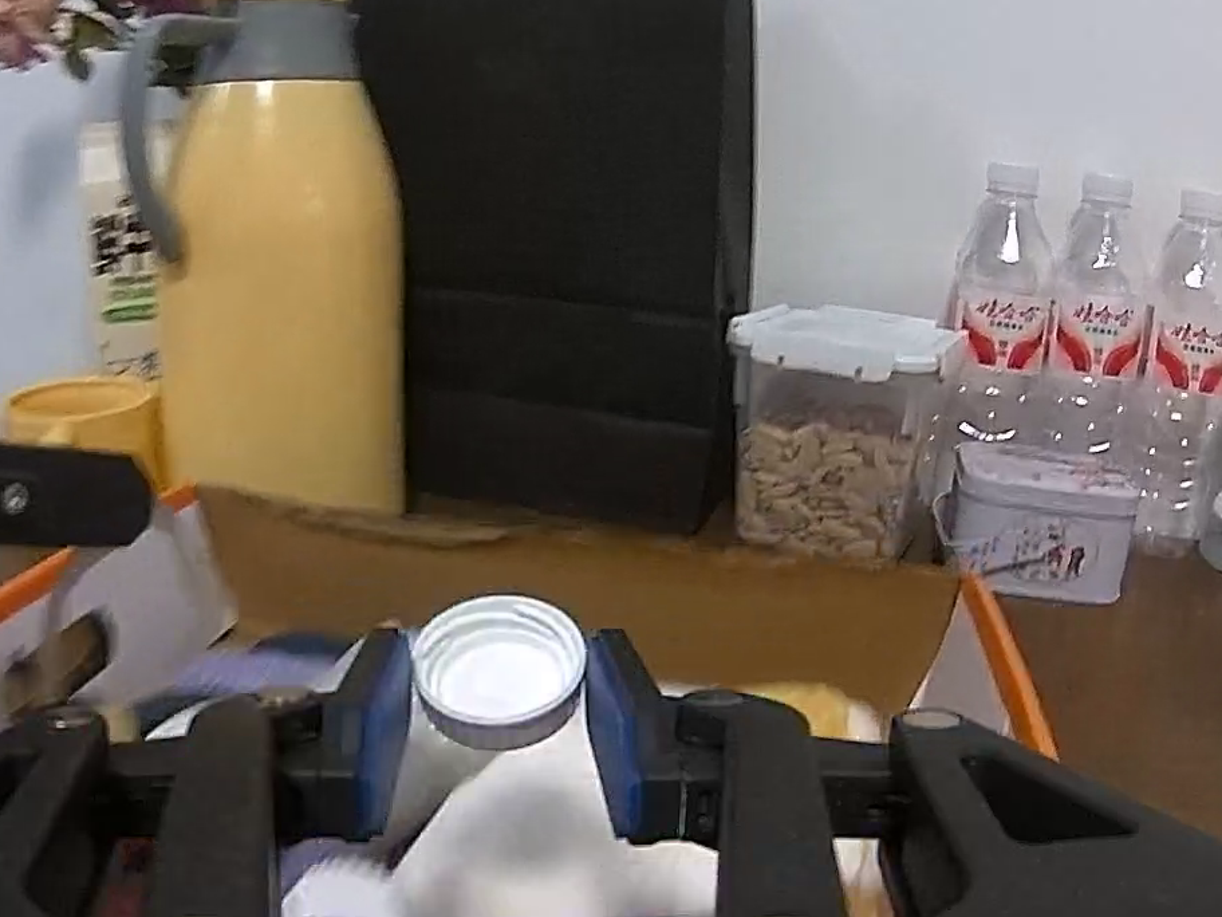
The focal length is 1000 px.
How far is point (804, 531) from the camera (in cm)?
52.3
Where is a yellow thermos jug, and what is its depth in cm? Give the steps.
Location: (276, 208)
Edges: (157, 262), (399, 228)
Size in the image = √((399 - 157)² + (262 - 228)²) = 244 px
Real size ≈ 12.8 cm
Distance = focal length × real size / size in the image = 1000 × 12.8 / 244 = 52.5 cm
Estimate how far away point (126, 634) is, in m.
0.364
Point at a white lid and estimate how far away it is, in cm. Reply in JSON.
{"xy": [834, 341], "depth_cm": 49.1}
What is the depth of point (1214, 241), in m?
0.479
